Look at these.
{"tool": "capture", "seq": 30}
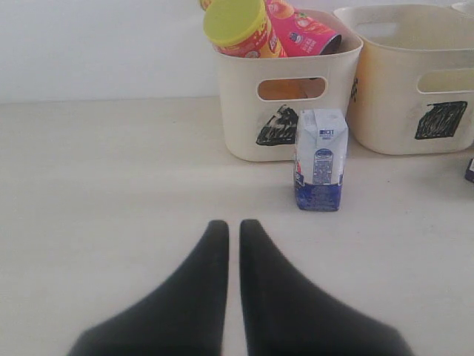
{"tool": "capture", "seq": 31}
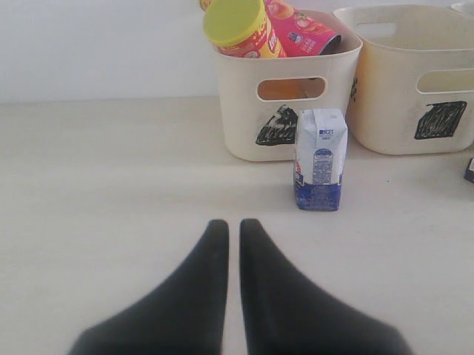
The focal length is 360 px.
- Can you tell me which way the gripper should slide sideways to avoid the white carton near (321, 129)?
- Left
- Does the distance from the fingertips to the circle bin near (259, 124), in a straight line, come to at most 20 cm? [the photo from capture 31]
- No
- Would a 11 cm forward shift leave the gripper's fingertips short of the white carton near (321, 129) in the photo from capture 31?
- Yes
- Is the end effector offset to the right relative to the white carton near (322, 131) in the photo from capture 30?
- No
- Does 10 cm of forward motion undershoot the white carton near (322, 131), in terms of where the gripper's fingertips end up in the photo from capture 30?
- Yes
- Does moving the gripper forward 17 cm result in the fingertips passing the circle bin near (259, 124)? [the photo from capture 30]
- No
